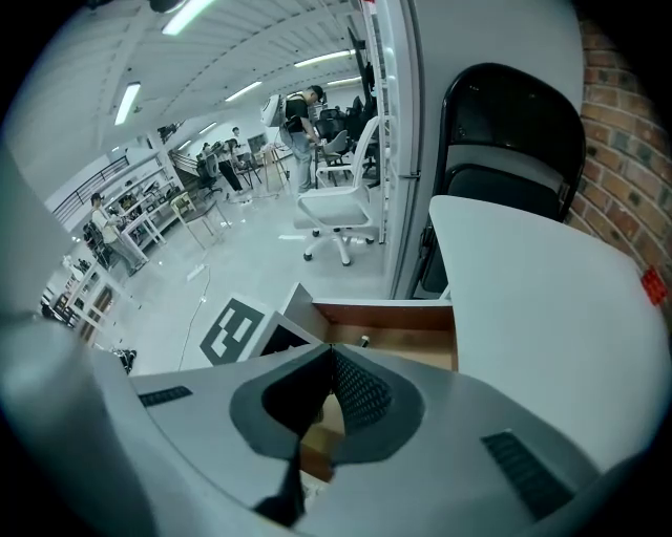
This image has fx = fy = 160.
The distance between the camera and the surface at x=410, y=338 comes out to 29.1 centimetres.
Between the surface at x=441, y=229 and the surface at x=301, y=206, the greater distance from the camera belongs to the surface at x=301, y=206.
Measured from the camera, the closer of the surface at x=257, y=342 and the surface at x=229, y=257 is the surface at x=257, y=342.
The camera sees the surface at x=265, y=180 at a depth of 311.5 centimetres.
